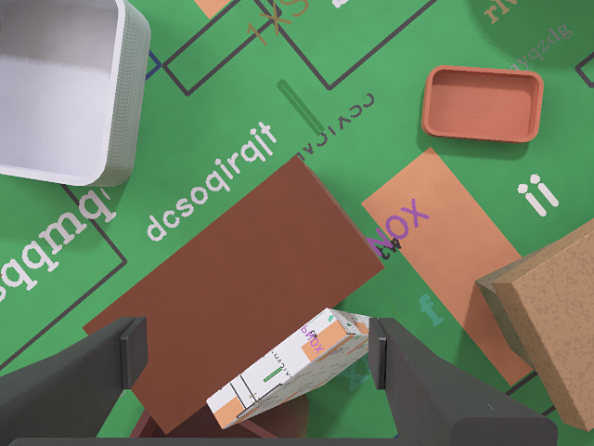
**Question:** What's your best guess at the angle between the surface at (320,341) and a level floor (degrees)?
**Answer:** About 19 deg

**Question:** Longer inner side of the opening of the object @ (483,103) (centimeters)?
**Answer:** About 6.5 cm

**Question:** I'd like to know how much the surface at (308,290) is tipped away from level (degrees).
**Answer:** About 0 deg

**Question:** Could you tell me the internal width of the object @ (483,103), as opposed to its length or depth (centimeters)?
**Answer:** About 3.8 cm

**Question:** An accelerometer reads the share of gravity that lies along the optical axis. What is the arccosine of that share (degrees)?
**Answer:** About 6 deg

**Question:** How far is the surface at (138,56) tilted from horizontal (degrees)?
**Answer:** About 90 deg

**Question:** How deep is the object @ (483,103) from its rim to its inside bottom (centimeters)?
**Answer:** About 0.8 cm

